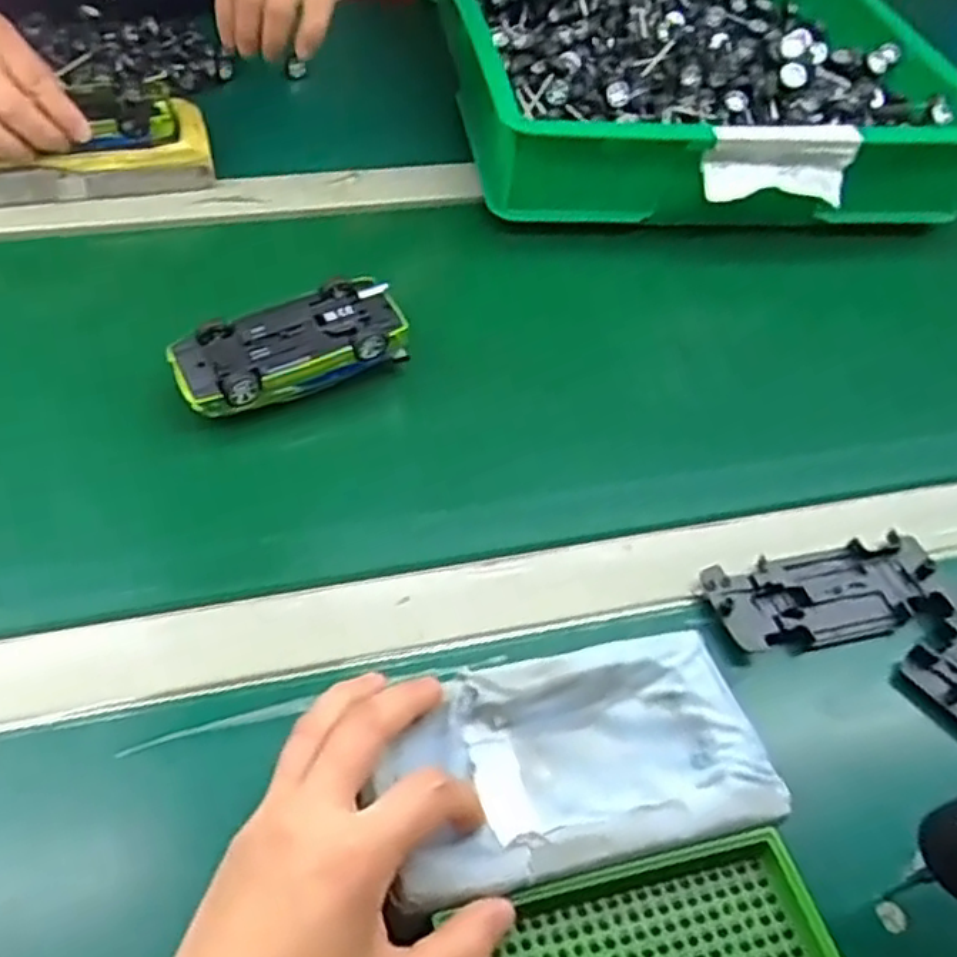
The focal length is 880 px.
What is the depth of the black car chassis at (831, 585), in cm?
43.0
